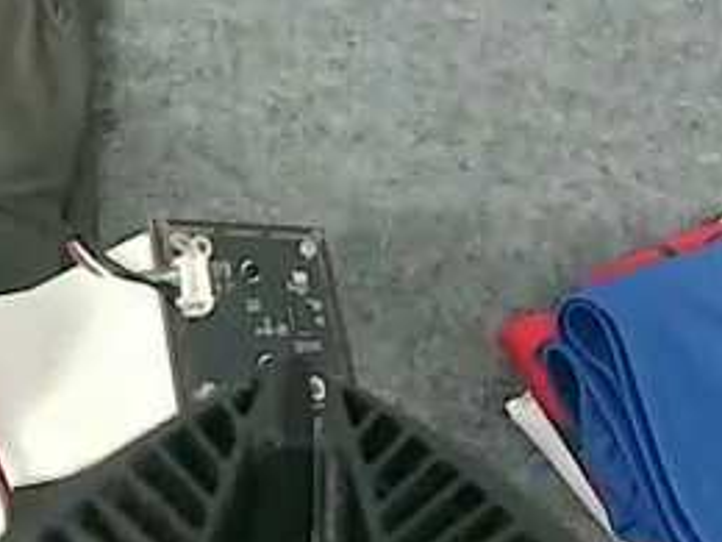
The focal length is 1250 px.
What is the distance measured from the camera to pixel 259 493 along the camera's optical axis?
0.407ft

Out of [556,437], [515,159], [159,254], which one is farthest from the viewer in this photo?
[515,159]

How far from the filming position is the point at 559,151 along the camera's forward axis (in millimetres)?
418

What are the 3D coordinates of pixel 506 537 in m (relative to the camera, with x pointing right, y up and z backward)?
(0.012, -0.022, -0.104)

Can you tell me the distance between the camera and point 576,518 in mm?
370

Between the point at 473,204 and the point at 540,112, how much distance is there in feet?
0.15

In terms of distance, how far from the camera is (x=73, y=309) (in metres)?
0.23

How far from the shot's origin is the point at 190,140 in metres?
0.39

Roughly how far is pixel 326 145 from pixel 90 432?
188 mm

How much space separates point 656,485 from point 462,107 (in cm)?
15.1

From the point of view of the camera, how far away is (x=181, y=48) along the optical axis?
0.40 m

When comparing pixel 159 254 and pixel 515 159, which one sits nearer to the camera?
pixel 159 254

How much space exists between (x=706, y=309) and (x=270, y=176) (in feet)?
0.45

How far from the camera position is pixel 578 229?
16.05 inches

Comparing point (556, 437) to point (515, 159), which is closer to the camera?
point (556, 437)

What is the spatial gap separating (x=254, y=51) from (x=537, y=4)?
107 mm

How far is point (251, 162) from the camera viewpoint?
38.8 centimetres

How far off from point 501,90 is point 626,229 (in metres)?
0.06

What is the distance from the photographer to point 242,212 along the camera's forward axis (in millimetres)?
380

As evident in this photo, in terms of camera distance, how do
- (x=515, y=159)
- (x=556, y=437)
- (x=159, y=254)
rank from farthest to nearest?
1. (x=515, y=159)
2. (x=556, y=437)
3. (x=159, y=254)

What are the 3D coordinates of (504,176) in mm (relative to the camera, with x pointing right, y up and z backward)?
(47, 31, -409)

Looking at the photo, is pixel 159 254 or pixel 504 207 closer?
pixel 159 254

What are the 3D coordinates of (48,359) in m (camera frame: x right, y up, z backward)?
(-0.057, -0.016, -0.232)
